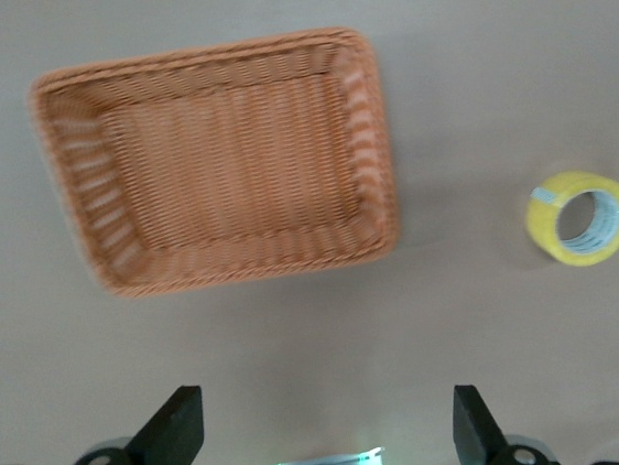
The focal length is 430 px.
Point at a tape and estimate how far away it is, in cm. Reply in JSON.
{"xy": [608, 229], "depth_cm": 51.7}
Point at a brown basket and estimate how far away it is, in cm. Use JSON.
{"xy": [221, 163], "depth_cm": 49.6}
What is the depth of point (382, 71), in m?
0.476
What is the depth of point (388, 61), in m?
0.474
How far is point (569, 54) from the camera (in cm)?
48.1
